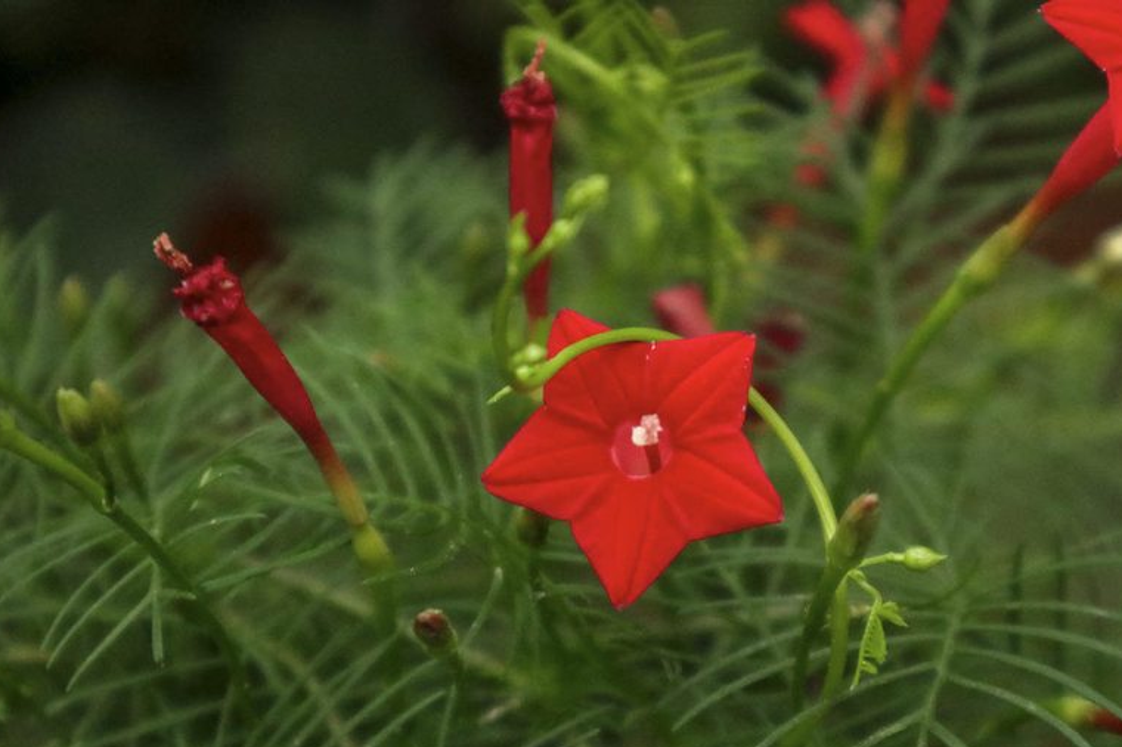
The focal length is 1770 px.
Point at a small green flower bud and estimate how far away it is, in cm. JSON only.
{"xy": [855, 532], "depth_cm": 12.4}
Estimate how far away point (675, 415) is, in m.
0.133
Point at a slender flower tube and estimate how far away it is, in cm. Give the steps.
Location: (278, 390)
Edges: (163, 233), (393, 626)
Size in pixels = sqrt((393 - 163)**2 + (626 - 233)**2) = 455 px
Actual size ~ 3.5 cm
Depth = focal length * actual size / size in pixels = 1770 * 3.5 / 455 = 13.6 cm
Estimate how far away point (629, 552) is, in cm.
12.8
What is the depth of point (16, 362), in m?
0.177
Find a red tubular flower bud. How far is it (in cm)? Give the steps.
Location: (532, 169)
Edges: (532, 325), (541, 42)
Size in pixels = sqrt((541 - 532)**2 + (325 - 42)**2) = 283 px
Actual size ~ 2.2 cm
Depth = focal length * actual size / size in pixels = 1770 * 2.2 / 283 = 13.8 cm
